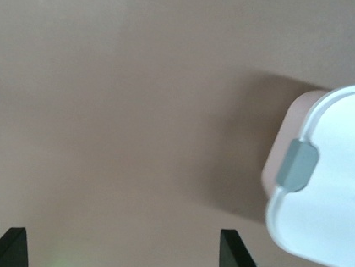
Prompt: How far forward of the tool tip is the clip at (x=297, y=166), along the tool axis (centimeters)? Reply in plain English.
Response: The fingertips would draw level with the clip at (x=297, y=166) after a forward move of 24.0 centimetres.

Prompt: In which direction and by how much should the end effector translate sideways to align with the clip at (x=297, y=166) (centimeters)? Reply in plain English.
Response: Compared with the fingertips, the clip at (x=297, y=166) sits off to the side by 20.1 centimetres to the right.

